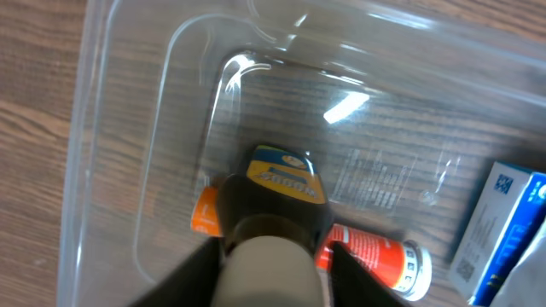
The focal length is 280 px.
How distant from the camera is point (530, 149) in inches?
6.56

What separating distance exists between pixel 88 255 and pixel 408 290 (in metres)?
0.218

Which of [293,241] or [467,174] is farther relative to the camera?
[467,174]

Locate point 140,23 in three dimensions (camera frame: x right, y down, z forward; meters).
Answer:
(-0.079, -0.078, 0.163)

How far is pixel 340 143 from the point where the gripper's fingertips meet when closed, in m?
0.097

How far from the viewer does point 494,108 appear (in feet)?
0.533

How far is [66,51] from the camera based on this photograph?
16.9 centimetres

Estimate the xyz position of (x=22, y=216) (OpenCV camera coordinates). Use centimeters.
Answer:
(-18.1, 4.5, 19.8)

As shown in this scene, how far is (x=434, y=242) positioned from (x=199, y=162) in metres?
0.165

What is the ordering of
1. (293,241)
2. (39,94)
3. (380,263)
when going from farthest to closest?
(39,94) → (380,263) → (293,241)

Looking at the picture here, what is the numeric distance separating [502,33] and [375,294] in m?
0.172

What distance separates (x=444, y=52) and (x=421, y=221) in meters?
0.105

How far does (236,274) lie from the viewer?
6.9 centimetres

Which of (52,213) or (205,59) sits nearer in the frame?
(205,59)

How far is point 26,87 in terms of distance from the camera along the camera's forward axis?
17.6 cm

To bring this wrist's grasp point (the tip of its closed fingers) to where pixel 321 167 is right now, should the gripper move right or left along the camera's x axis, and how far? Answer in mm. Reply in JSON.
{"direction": "right", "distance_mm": 31}

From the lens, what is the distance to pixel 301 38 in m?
0.160

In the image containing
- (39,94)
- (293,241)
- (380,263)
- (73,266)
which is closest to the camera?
(293,241)

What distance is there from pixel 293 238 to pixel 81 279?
8.21 inches

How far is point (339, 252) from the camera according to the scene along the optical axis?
0.081 meters

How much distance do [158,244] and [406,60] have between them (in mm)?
202

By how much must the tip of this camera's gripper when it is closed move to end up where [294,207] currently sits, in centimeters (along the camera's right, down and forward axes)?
(0.8, -1.5, 0.4)

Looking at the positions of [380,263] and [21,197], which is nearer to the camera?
[380,263]

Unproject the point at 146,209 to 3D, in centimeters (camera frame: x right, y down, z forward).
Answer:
(-8.8, 3.8, 19.1)

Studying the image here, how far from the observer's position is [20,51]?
171 mm

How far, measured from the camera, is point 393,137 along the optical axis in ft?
0.557

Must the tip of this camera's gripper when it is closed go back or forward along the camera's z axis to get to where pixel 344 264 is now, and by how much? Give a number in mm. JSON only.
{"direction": "back", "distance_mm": 22}
